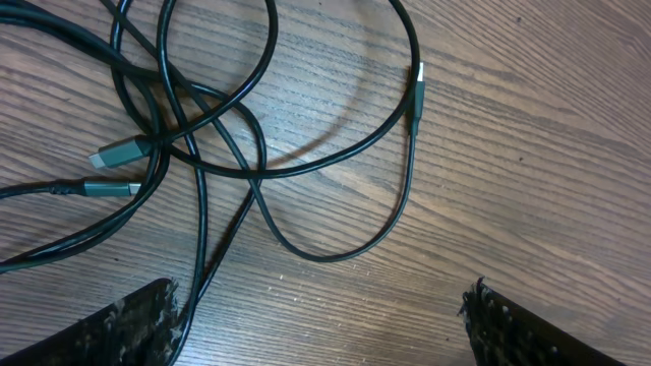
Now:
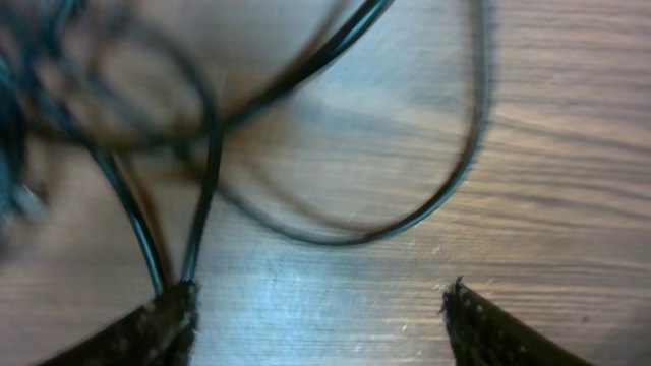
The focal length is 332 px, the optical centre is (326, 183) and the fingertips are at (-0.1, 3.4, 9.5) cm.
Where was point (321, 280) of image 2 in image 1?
[296, 281]
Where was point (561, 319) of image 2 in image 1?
[434, 336]
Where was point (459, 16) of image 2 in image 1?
[398, 144]
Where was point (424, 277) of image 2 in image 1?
[358, 290]
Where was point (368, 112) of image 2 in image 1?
[344, 183]
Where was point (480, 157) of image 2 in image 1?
[402, 219]
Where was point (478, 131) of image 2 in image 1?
[401, 206]
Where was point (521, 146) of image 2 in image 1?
[423, 220]
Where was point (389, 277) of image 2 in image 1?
[337, 286]
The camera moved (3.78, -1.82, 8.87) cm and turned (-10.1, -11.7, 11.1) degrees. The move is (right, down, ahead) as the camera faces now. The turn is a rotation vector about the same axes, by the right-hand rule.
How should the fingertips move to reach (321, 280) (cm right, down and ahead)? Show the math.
Match in image 1: (296, 281)
Lens distortion: small
With the camera's turn undone = (296, 281) rotated by (10.1, 11.7, -11.1) degrees = (377, 218)
Disparity in y = 218 - 280 = -62 px
Pixels from centre = 218 - 183 = 35 px
Depth = (focal length * move down - pixels from centre * move ahead) / disparity = (332 * (-1.82) - 35 * 8.87) / (-62) = (-604.24 - 310.45) / (-62) = -914.69 / (-62) = 14.8 cm
Right of the camera = (x - centre x) * depth / focal length = (321 - 326) * 14.8 / 332 = -0.2 cm
Down from the camera = (y - centre y) * depth / focal length = (280 - 183) * 14.8 / 332 = 4.3 cm
From the fingertips = (right, down, depth) - fingertips = (-0.2, 4.3, 14.8) - (-0.1, 3.4, 9.5) = (-0.1, 0.9, 5.3) cm
Between the fingers? no
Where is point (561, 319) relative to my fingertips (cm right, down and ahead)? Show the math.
Match in image 1: (434, 336)
Lens distortion: small
With the camera's turn undone = (434, 336) rotated by (10.1, 11.7, -11.1) degrees = (530, 251)
Disparity in y = 251 - 319 = -68 px
Pixels from centre = 251 - 183 = 68 px
Depth = (focal length * move down - pixels from centre * move ahead) / disparity = (332 * (-1.82) - 68 * 8.87) / (-68) = (-604.24 - 603.16) / (-68) = -1207.4 / (-68) = 17.8 cm
Right of the camera ≈ 12.8 cm
Down from the camera ≈ 7.4 cm
From the fingertips = (right, down, depth) - fingertips = (12.8, 7.4, 17.8) - (-0.1, 3.4, 9.5) = (12.9, 4.0, 8.3) cm
Between the fingers? no
